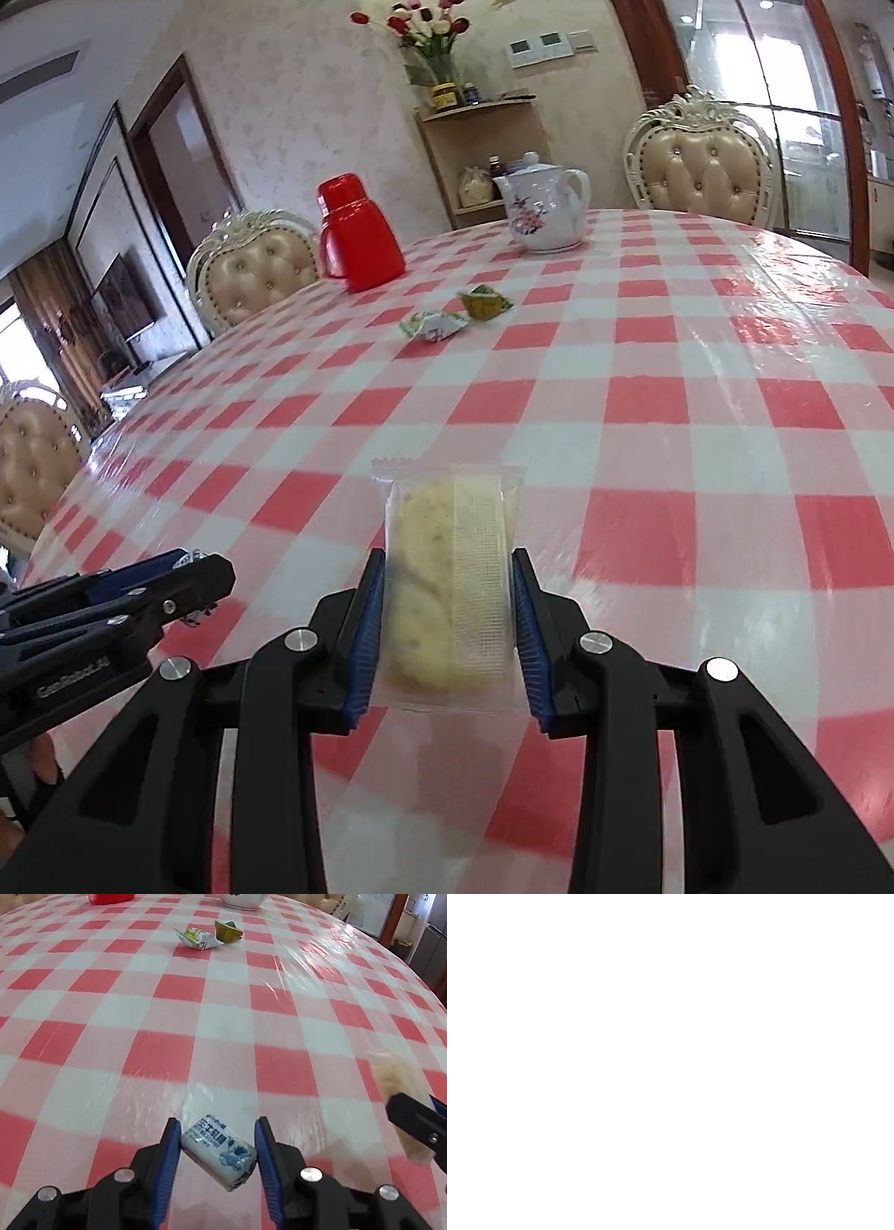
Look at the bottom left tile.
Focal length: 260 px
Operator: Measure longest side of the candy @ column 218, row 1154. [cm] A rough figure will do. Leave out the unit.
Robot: 3
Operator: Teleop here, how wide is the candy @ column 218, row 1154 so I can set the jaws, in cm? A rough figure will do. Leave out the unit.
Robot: 2
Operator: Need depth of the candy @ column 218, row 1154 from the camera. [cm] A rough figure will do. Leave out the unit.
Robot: 11
